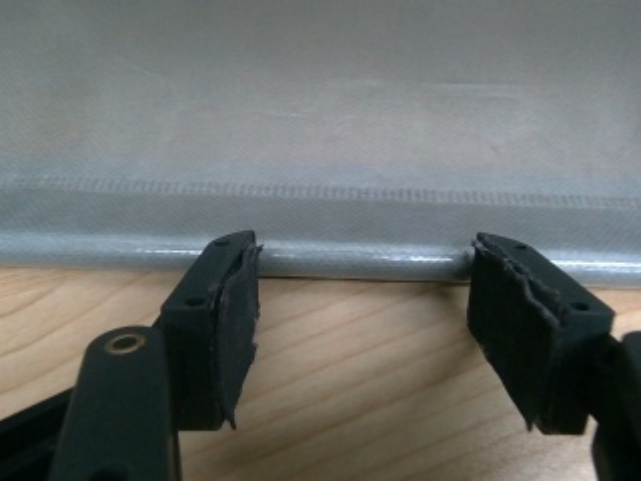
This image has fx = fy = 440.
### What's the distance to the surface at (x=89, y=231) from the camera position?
0.104 metres

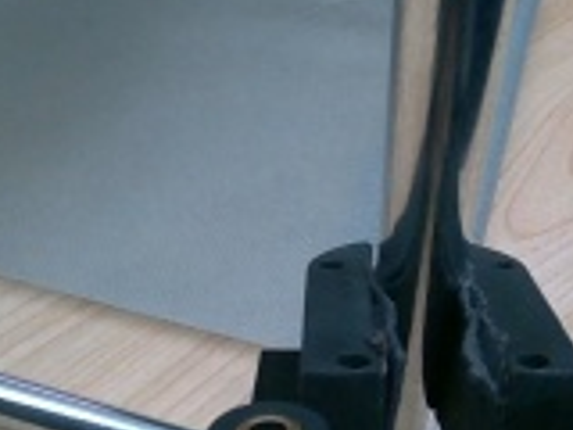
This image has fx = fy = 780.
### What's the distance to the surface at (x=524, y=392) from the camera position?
0.073 metres

